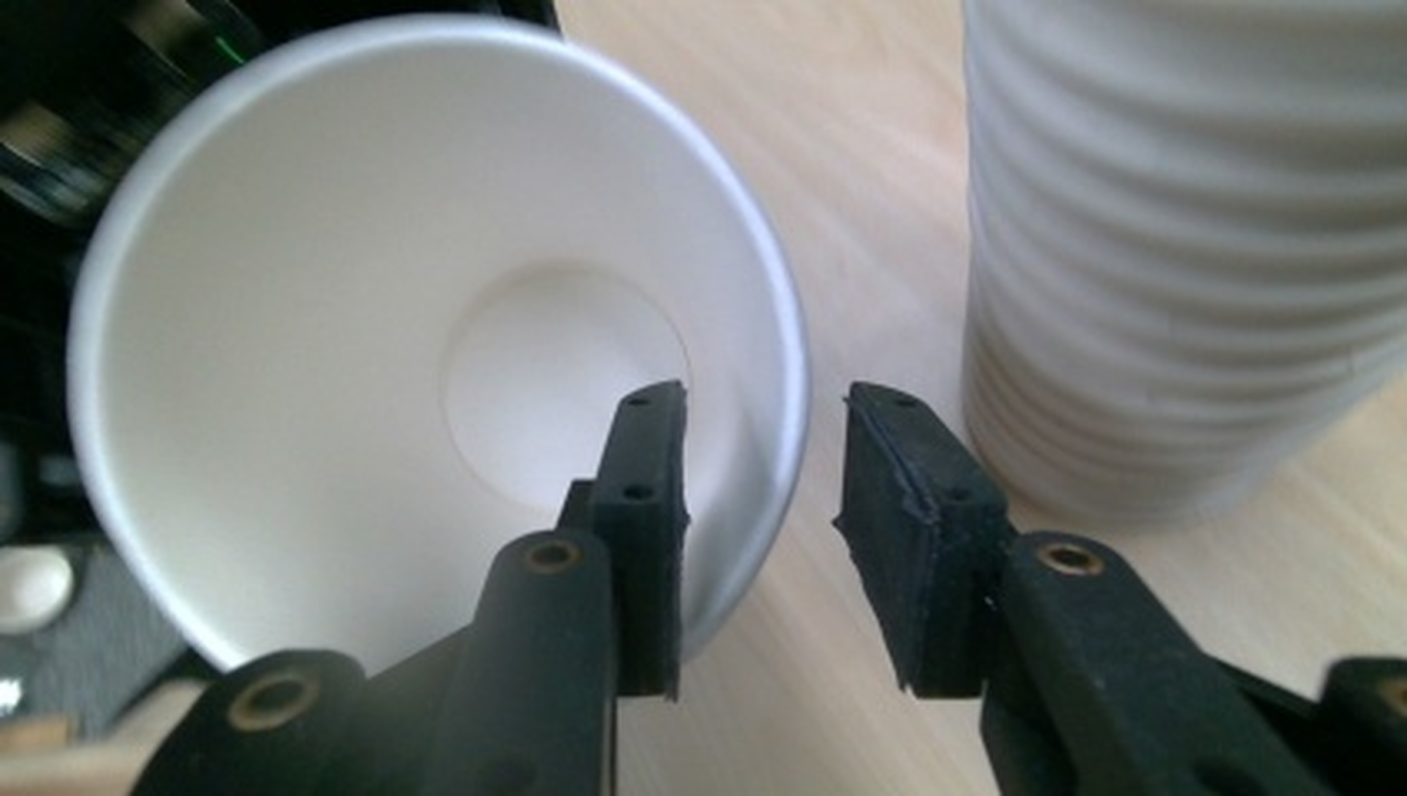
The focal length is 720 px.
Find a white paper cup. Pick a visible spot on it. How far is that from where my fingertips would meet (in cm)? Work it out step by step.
Where the fingertips would meet: at (759, 439), depth ~ 11.2 cm
White paper cup: at (436, 240), depth ~ 15.7 cm
Forward = object depth - fingertip depth = 15.7 - 11.2 = 4.5 cm
Right of the fingertips ~ -6.7 cm
Down from the fingertips ~ -4.1 cm
Total distance = sqrt(forward**2 + right**2 + down**2) = sqrt(4.5**2 + (-6.7)**2 + (-4.1)**2) = 9.1 cm
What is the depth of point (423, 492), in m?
0.166
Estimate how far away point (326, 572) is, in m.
0.130
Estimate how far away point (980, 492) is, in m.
0.076
